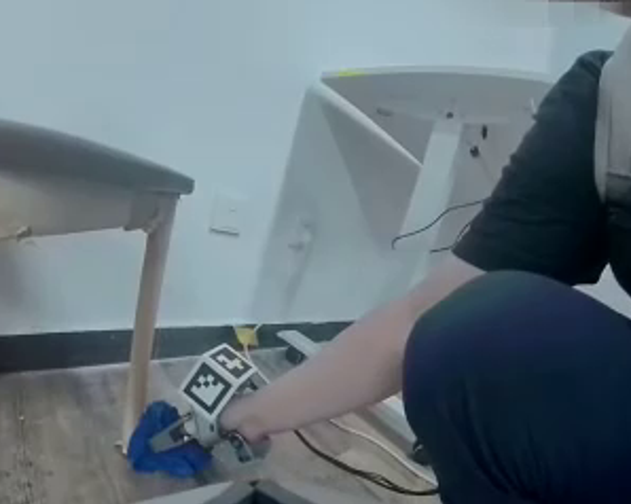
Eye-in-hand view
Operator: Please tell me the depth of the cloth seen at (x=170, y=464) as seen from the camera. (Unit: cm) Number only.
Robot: 36.7
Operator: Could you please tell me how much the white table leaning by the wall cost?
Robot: I'm sorry, but the photo doesn't show what the table cost.
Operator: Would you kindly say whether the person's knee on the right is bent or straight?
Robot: It is bent.
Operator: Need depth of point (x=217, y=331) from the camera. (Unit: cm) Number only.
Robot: 78.3
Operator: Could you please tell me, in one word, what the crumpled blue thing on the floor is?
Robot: Cloth
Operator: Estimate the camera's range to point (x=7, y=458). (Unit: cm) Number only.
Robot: 25.1
